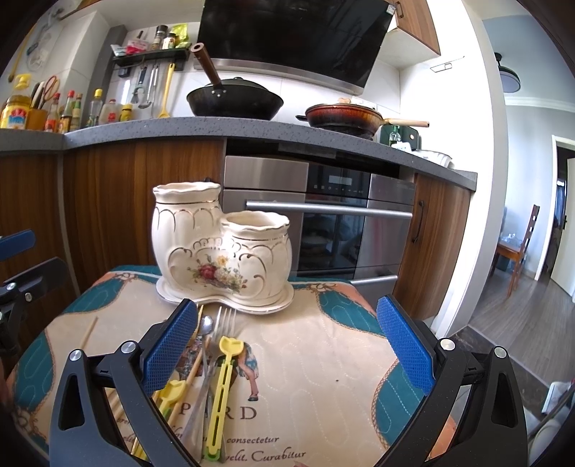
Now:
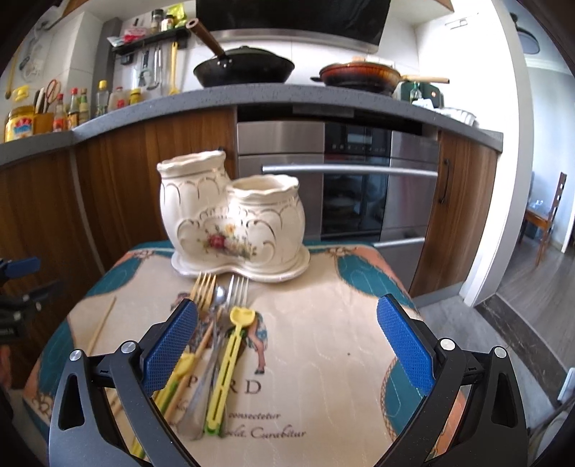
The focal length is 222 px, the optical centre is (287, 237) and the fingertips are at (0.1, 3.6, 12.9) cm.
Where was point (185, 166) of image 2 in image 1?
[183, 194]
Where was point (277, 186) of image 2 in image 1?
[269, 223]
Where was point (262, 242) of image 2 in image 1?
[253, 276]
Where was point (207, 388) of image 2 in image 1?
[202, 414]
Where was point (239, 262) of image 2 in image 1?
[227, 293]
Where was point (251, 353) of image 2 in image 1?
[243, 382]
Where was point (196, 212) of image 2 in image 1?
[189, 241]
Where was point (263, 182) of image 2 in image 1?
[254, 217]
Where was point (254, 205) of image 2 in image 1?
[248, 240]
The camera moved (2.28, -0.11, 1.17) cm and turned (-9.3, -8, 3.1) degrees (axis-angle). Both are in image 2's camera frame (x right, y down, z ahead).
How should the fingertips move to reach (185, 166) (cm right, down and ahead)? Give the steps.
In image 1: (183, 194)
Lens distortion: too large to triangulate
Depth ~ 19.8 cm
Right of the camera ~ -10.3 cm
Down from the camera ~ -7.1 cm
Offset = (right, down, depth) - fingertips = (-10.3, -7.1, 19.8) - (0.1, 3.6, 12.9) = (-10.4, -10.7, 6.9) cm
Between the fingers? no
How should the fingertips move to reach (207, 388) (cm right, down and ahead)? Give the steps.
In image 1: (202, 414)
Lens distortion: large, but it mostly cancels out here
Without the rotation = (202, 414) rotated by (9.3, 8, -3.1) degrees = (250, 359)
Shift in x = 250 - 207 = 43 px
Pixels from centre = 250 - 287 = -37 px
Depth = (focal length * move right - pixels from centre * move ahead) / shift = (222 * 2.28 - (-37) * 1.17) / 43 = (506.16 - (-43.29)) / 43 = 549.45 / 43 = 12.8 cm
Right of the camera ~ -5.9 cm
Down from the camera ~ 11.2 cm
Offset = (right, down, depth) - fingertips = (-5.9, 11.2, 12.8) - (0.1, 3.6, 12.9) = (-6.0, 7.6, -0.1) cm
Between the fingers? no
